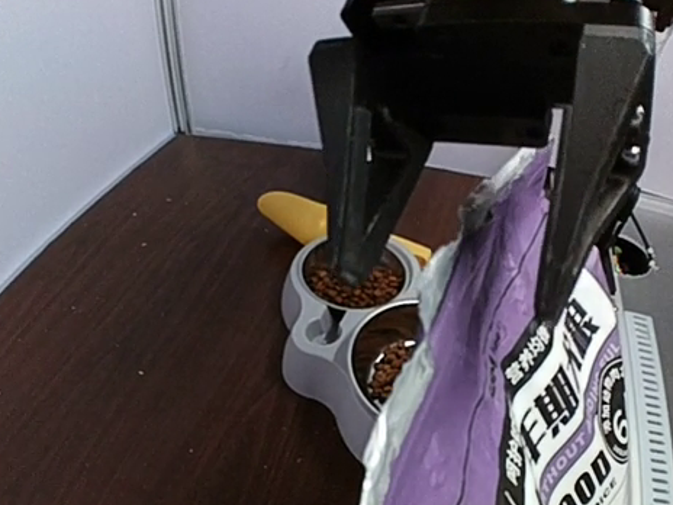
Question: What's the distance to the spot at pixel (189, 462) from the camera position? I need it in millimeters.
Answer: 394 mm

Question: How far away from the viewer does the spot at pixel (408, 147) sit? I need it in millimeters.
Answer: 180 mm

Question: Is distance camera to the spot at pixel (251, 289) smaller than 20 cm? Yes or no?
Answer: No

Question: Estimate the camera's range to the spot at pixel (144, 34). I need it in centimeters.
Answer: 80.1 cm

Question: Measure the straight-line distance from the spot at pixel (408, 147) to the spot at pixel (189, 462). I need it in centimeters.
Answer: 34.8 cm

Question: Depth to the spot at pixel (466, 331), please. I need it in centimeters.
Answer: 15.0 cm

